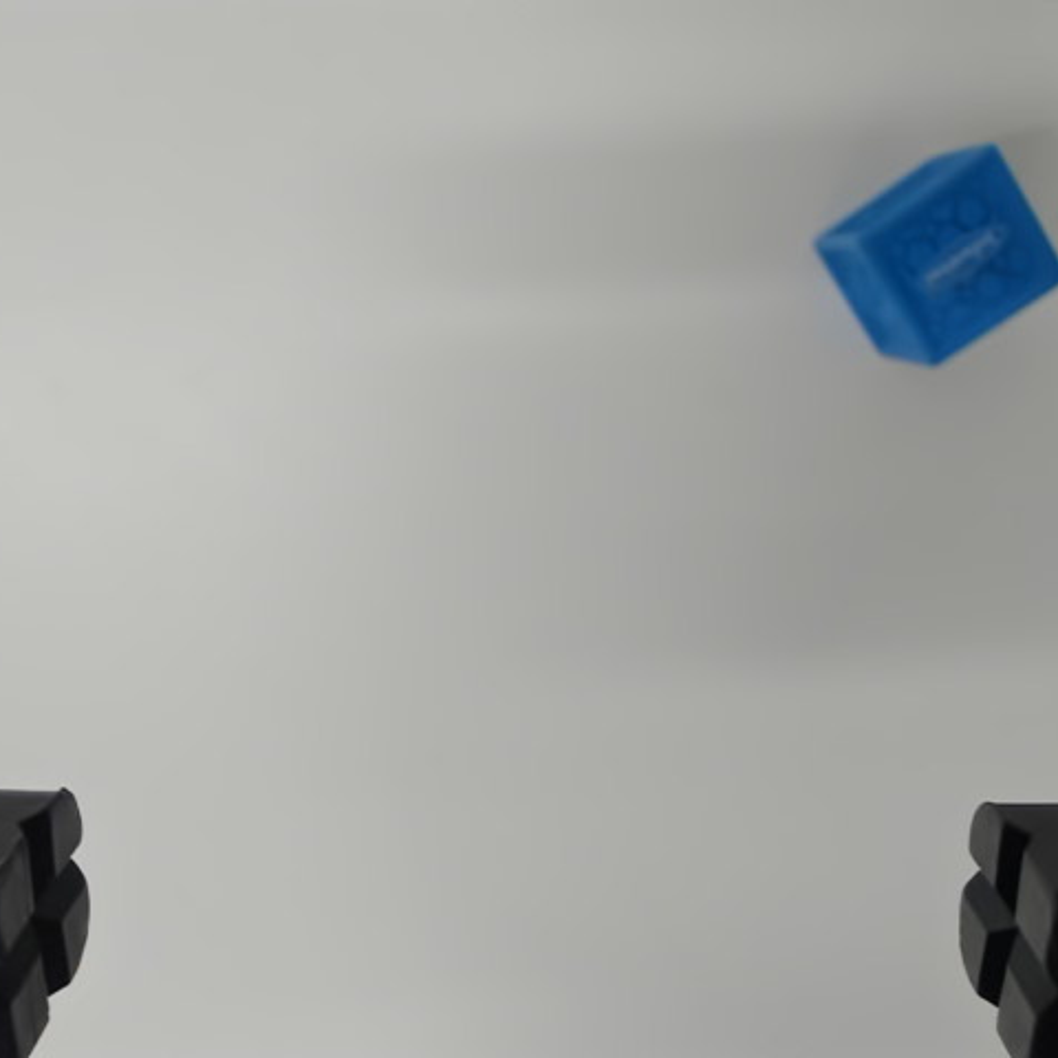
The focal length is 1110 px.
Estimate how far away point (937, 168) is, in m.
0.398
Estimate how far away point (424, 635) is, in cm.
45.7
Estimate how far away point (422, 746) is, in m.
0.468
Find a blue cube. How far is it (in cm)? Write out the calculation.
Location: (944, 252)
Opposite edges: (853, 314), (1029, 200)
Size in pixels = sqrt((1029 - 853)**2 + (314 - 200)**2) = 210 px
True size ~ 7.1 cm
Distance = focal length * true size / size in pixels = 1110 * 7.1 / 210 = 37.5 cm
